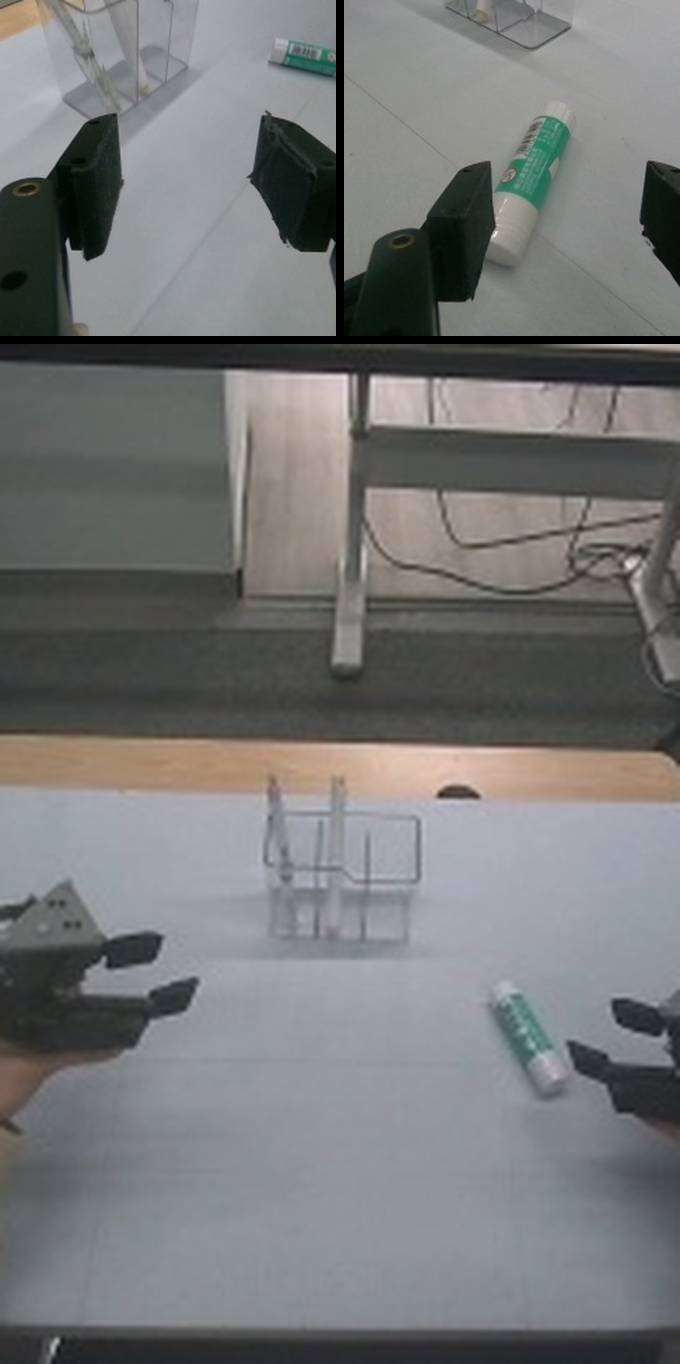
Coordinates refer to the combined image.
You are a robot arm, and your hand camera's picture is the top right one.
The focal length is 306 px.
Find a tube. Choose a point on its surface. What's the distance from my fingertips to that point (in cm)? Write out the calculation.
Where the fingertips would meet: at (565, 185), depth ~ 11.2 cm
Tube: at (533, 179), depth ~ 15.1 cm
Forward = object depth - fingertip depth = 15.1 - 11.2 = 3.9 cm
Right of the fingertips ~ -1.2 cm
Down from the fingertips ~ 0.0 cm
Straight-line distance = sqrt(forward**2 + right**2 + down**2) = sqrt(3.9**2 + (-1.2)**2 + 0.0**2) = 4.1 cm
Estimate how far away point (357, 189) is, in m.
0.18
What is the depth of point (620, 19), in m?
0.29
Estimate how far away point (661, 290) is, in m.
0.14
